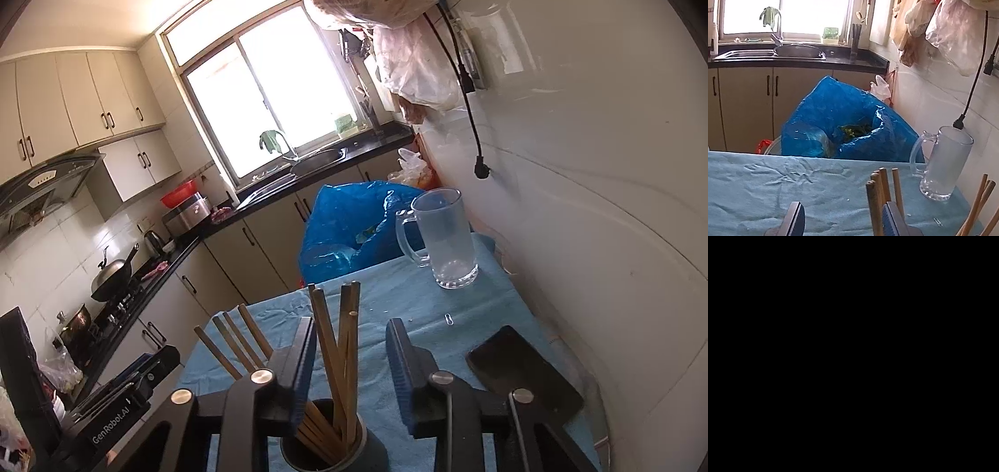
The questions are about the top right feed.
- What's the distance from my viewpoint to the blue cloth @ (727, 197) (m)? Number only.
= 0.367
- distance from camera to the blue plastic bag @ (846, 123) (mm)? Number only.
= 823
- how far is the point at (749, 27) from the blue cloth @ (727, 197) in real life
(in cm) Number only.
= 182.6
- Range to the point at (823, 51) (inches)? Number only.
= 70.1
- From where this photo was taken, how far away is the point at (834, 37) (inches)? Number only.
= 74.1
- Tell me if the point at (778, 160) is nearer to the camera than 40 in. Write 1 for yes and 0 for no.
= 1
